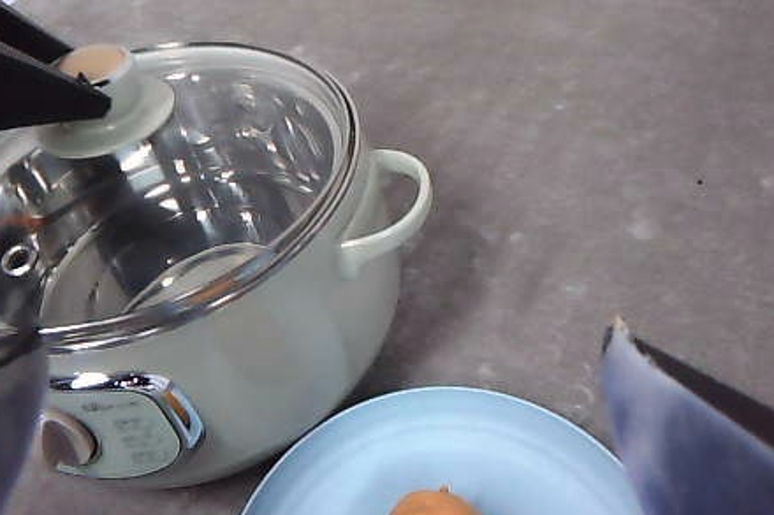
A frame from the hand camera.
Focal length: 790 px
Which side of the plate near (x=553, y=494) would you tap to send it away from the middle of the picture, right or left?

left

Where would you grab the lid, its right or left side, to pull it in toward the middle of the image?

right

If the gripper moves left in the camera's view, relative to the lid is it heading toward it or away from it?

toward it

